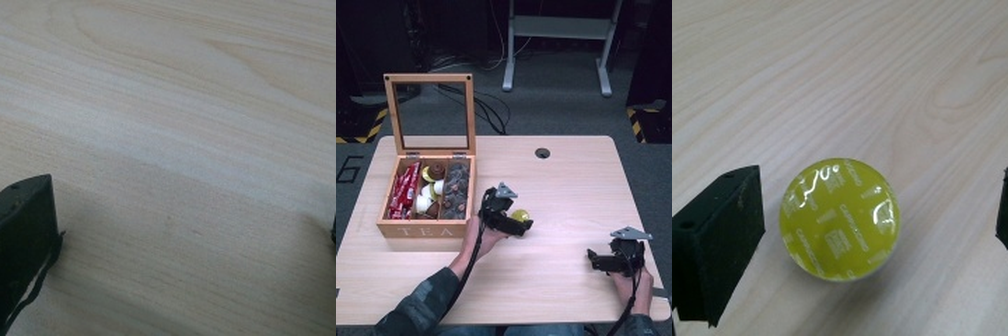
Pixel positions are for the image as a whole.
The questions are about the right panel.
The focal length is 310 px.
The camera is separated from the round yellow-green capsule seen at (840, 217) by 13.1 cm.
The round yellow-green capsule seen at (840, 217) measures 5.3 cm across.
